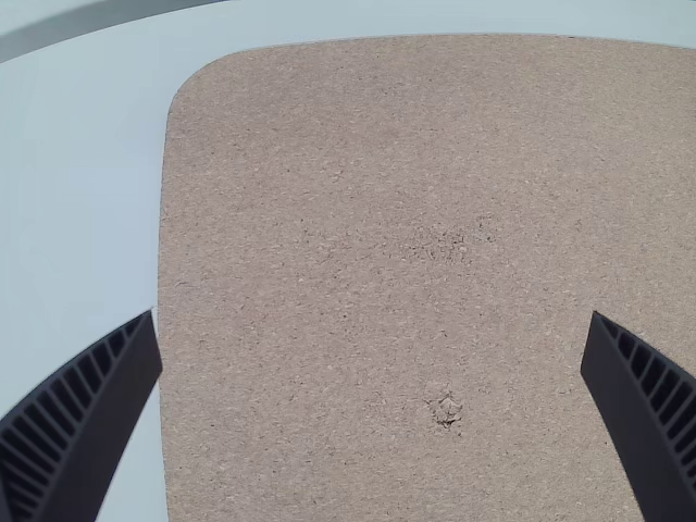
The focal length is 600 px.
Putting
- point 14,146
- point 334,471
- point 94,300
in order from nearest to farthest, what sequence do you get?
point 334,471, point 94,300, point 14,146

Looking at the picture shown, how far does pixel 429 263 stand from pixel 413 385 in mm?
52

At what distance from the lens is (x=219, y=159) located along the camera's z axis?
0.271 metres

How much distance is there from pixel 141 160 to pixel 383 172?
120 millimetres

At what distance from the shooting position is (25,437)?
7.5 cm

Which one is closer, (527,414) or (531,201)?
(527,414)

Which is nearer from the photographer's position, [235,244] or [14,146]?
[235,244]

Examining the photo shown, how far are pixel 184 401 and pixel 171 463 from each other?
2.8cm

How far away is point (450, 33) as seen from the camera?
29.6cm

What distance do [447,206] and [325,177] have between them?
0.183 ft

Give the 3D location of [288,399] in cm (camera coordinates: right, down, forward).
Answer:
(-3.5, 5.2, 23.7)

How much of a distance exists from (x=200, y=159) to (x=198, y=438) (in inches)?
5.10

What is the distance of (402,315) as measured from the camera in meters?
0.248

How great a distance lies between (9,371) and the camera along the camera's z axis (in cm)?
24.1

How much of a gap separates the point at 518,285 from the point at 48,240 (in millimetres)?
228

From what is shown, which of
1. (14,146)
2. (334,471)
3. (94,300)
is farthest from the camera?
(14,146)

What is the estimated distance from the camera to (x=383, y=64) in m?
0.288

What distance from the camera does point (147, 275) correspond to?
256 mm

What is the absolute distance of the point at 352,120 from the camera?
27.7cm

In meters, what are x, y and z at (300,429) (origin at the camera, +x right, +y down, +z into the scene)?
(-0.030, 0.063, 0.233)

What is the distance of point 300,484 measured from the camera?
0.742 ft

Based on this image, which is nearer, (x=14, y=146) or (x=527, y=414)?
(x=527, y=414)

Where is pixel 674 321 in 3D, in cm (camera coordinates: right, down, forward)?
(14.0, 2.3, 24.7)
